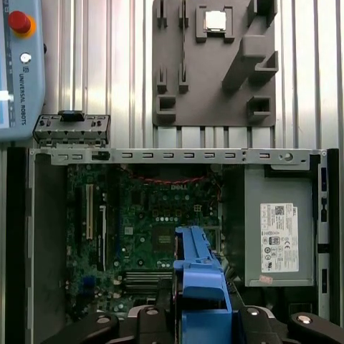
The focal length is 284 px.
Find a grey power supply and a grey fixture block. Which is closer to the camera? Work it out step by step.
Grey power supply: pixel (279, 229), depth ≈ 32.0 cm
Grey fixture block: pixel (215, 64), depth ≈ 47.4 cm
Comparison: 32.0 < 47.4
Answer: grey power supply
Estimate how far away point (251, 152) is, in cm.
30.7
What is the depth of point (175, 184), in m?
0.46
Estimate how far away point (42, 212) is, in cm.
33.8
